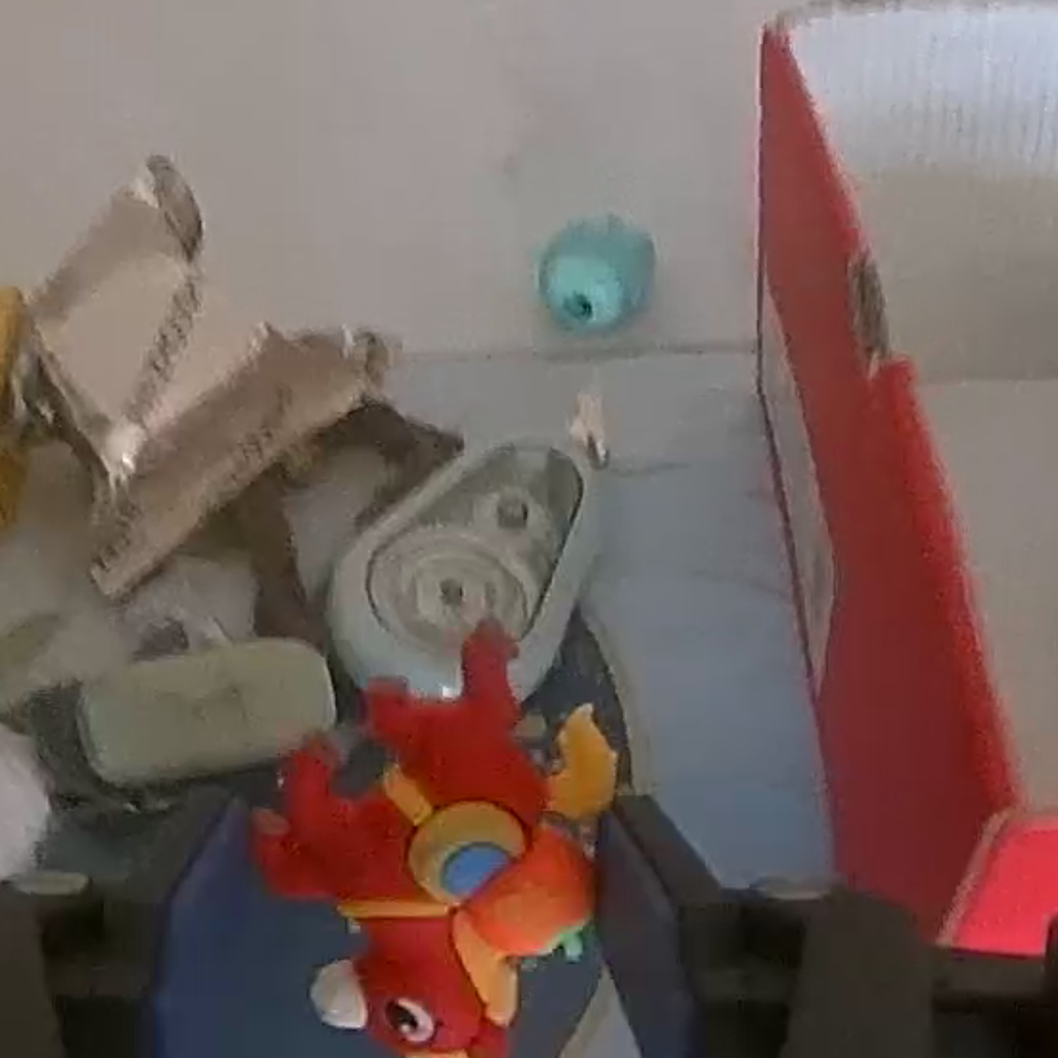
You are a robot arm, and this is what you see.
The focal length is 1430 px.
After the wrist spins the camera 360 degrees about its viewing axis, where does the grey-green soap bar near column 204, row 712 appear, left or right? left
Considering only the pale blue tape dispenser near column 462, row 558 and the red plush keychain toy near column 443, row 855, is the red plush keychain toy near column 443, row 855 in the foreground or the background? the foreground
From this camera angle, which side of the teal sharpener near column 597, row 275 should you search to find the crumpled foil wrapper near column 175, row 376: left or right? left
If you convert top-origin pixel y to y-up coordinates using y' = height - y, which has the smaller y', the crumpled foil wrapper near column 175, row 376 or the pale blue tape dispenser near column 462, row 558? the pale blue tape dispenser
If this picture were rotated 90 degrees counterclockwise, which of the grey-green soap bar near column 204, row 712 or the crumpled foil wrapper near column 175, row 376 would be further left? the crumpled foil wrapper
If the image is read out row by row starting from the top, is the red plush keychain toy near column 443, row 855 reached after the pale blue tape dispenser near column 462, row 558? yes
